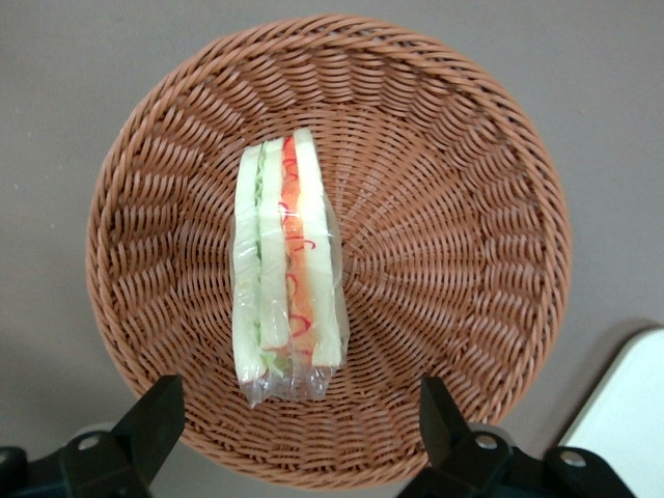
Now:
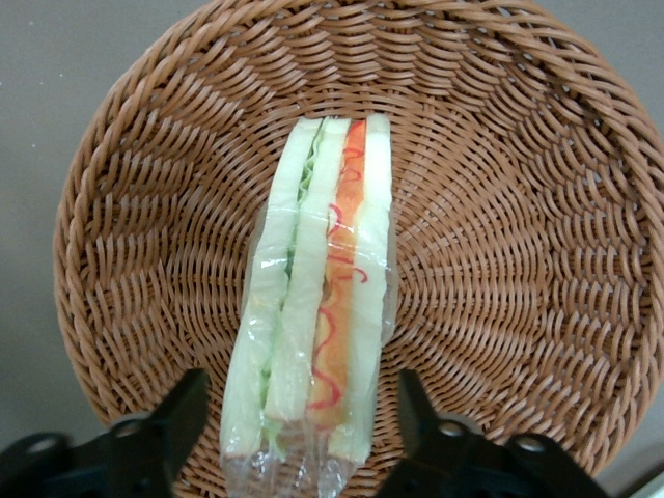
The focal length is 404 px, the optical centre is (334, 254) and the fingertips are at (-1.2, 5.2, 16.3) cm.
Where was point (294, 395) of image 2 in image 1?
[278, 330]
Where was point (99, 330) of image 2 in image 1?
[138, 349]
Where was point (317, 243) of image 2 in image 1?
[275, 231]
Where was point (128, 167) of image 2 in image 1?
[128, 219]
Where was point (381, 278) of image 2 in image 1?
[325, 242]
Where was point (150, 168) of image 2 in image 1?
[145, 216]
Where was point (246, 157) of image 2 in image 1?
[214, 188]
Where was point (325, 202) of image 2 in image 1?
[275, 202]
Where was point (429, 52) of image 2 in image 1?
[324, 73]
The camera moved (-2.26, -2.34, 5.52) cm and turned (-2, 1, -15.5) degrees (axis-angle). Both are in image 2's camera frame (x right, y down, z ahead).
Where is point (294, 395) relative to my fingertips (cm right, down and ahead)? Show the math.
In image 1: (278, 330)
Lens distortion: small
With the camera's turn undone = (278, 330) rotated by (2, -1, 15.5) degrees = (255, 297)
Shift in y = 297 - 395 = -98 px
Pixels from centre = 297 - 254 = 43 px
Depth = (focal length · move down - pixels from centre · move ahead) / shift = (404 · (-2.34) - 43 · 5.52) / (-98) = (-945.36 - 237.36) / (-98) = -1182.72 / (-98) = 12.1 cm
Right of the camera = (x - centre x) · depth / focal length = (294 - 334) · 12.1 / 404 = -1.2 cm
Down from the camera = (y - centre y) · depth / focal length = (395 - 254) · 12.1 / 404 = 4.2 cm
From the fingertips = (right, down, depth) - fingertips = (-1.2, 4.2, 12.1) - (-1.2, 5.2, 16.3) = (0.0, -1.0, -4.2) cm
Between the fingers? maybe
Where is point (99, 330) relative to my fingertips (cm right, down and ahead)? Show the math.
In image 1: (138, 349)
Lens distortion: small
With the camera's turn undone = (138, 349) rotated by (2, -1, 15.5) degrees = (114, 278)
Shift in y = 278 - 330 = -52 px
Pixels from centre = 278 - 254 = 24 px
Depth = (focal length · move down - pixels from centre · move ahead) / shift = (404 · (-2.34) - 24 · 5.52) / (-52) = (-945.36 - 132.48) / (-52) = -1077.84 / (-52) = 20.7 cm
Right of the camera ≈ -12.2 cm
Down from the camera ≈ 4.0 cm
From the fingertips = (right, down, depth) - fingertips = (-12.2, 4.0, 20.7) - (-1.2, 5.2, 16.3) = (-11.0, -1.2, 4.4) cm
Between the fingers? no
